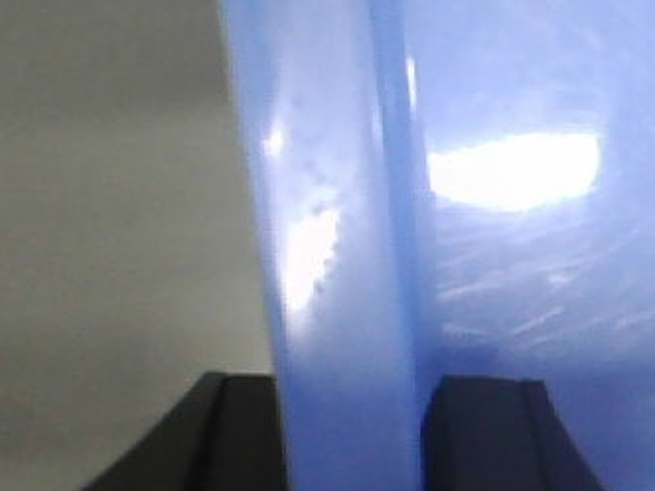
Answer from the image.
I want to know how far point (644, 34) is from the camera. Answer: 12.1 cm.
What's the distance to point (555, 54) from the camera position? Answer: Its depth is about 12.2 cm.
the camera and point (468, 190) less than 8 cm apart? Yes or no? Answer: no
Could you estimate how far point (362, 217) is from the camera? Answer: Roughly 8.8 cm.
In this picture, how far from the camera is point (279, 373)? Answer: 9.0 cm or so.
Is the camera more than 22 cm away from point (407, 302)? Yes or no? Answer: no
